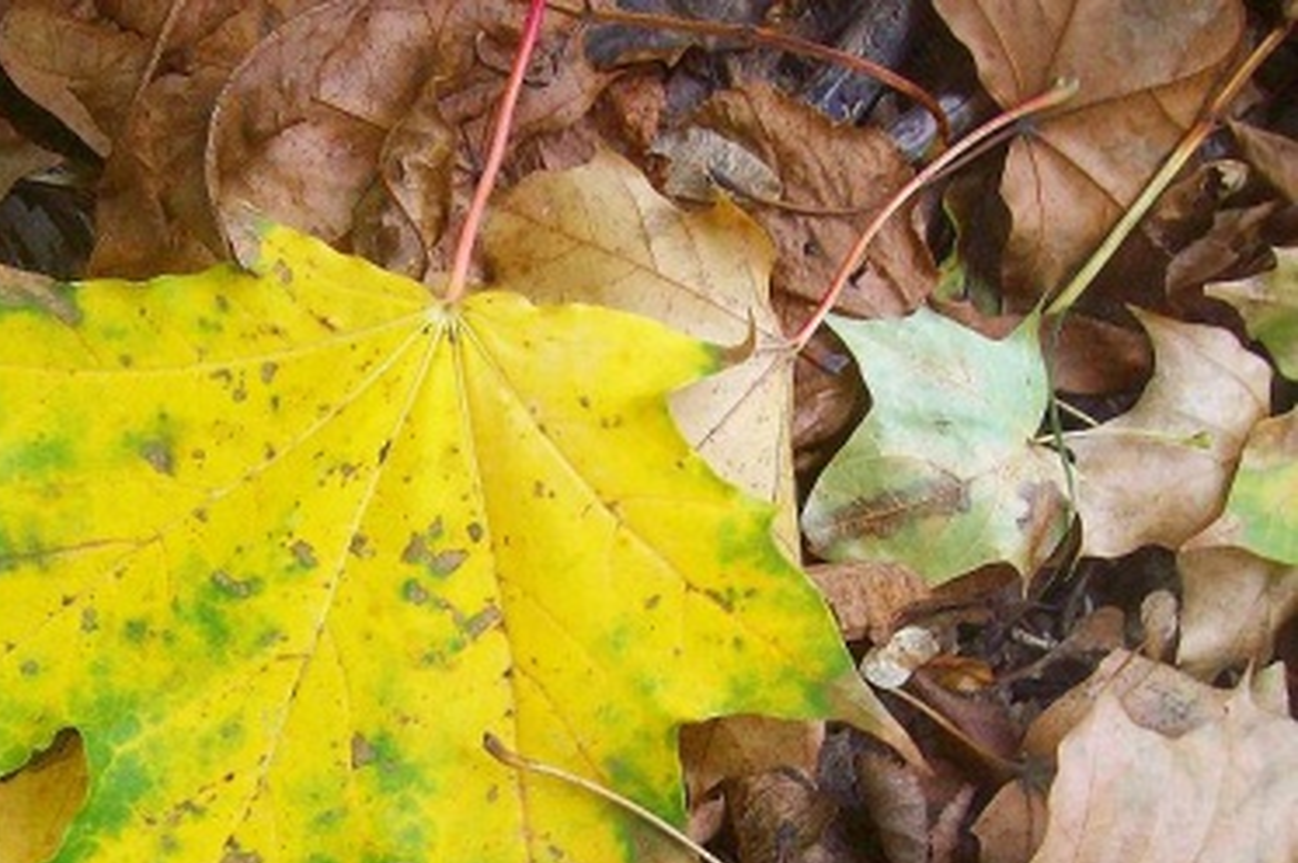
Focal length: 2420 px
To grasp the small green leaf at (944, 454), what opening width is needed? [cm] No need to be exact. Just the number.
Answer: 4
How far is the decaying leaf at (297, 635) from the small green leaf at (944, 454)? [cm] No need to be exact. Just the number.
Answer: 10
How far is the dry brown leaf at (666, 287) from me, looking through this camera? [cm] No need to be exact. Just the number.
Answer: 35
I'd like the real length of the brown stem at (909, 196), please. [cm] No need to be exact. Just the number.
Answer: 6
